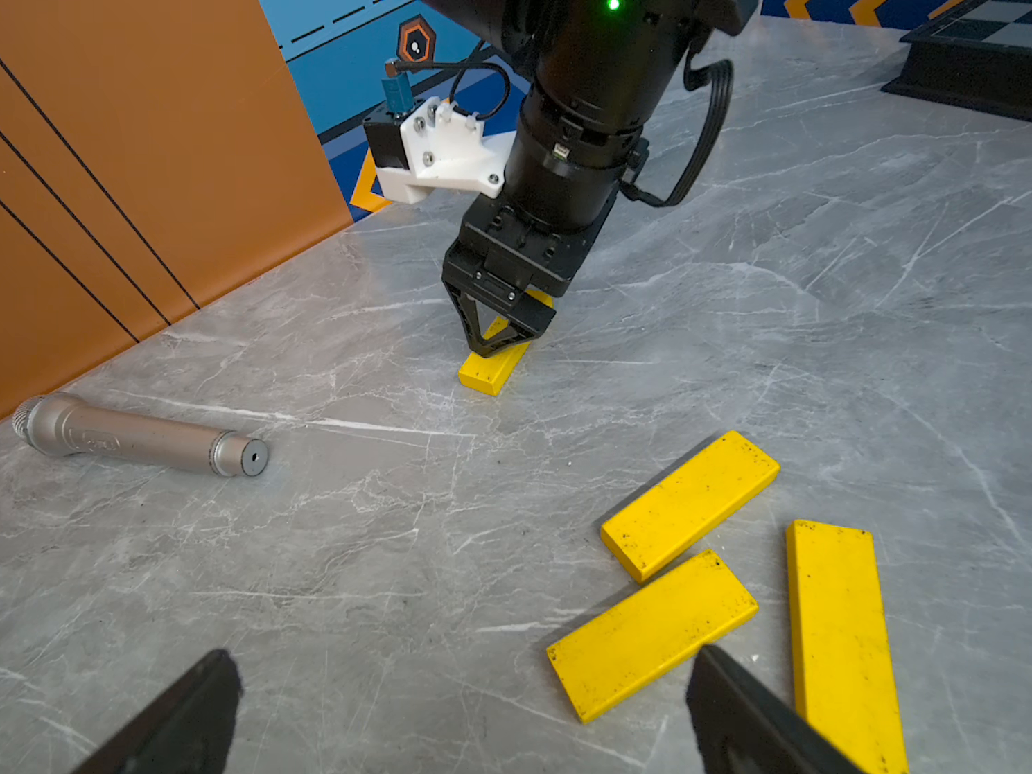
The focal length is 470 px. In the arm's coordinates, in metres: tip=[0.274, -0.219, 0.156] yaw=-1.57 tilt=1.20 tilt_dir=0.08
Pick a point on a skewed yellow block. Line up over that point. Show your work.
Skewed yellow block: pixel (482, 373)
Spot straight below the gripper: (535, 760)
Error right in the image ~ -0.015 m
Error up in the image ~ 0.204 m
Image right, in the arm's axes = (cos(yaw), sin(yaw)) = (cos(-1.57), sin(-1.57)) = (0.001, -1.000)
Image up, in the arm's axes = (-sin(yaw), cos(yaw)) = (1.000, 0.001)
Move = error right * image right + error up * image up = -0.015 * (0.001, -1.000) + 0.204 * (1.000, 0.001) = (0.204, 0.015) m
New position = tip + move = (0.274, -0.219) + (0.204, 0.015) = (0.478, -0.204) m
Distance to move = sqrt(0.204**2 + 0.015**2) = 0.205 m
Lined up to begin with (within 0.02 m)? 0.205 >= 0.02, so no
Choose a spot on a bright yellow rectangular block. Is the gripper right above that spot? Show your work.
Bright yellow rectangular block: pixel (640, 639)
Spot straight below the gripper: (535, 760)
Error right in the image ~ 0.052 m
Error up in the image ~ 0.038 m
Image right, in the arm's axes = (cos(yaw), sin(yaw)) = (cos(-1.57), sin(-1.57)) = (0.001, -1.000)
Image up, in the arm's axes = (-sin(yaw), cos(yaw)) = (1.000, 0.001)
Move = error right * image right + error up * image up = 0.052 * (0.001, -1.000) + 0.038 * (1.000, 0.001) = (0.038, -0.052) m
New position = tip + move = (0.274, -0.219) + (0.038, -0.052) = (0.312, -0.271) m
Distance to move = sqrt(0.038**2 + (-0.052)**2) = 0.064 m
Lined up (within 0.02 m)? 0.064 >= 0.02, so no
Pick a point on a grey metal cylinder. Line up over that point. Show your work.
Grey metal cylinder: pixel (62, 425)
Spot straight below the gripper: (535, 760)
Error right in the image ~ -0.346 m
Error up in the image ~ 0.205 m
Image right, in the arm's axes = (cos(yaw), sin(yaw)) = (cos(-1.57), sin(-1.57)) = (0.001, -1.000)
Image up, in the arm's axes = (-sin(yaw), cos(yaw)) = (1.000, 0.001)
Move = error right * image right + error up * image up = -0.346 * (0.001, -1.000) + 0.205 * (1.000, 0.001) = (0.205, 0.346) m
New position = tip + move = (0.274, -0.219) + (0.205, 0.346) = (0.479, 0.127) m
Distance to move = sqrt(0.205**2 + 0.346**2) = 0.402 m
Lined up to begin with (within 0.02 m)? 0.402 >= 0.02, so no
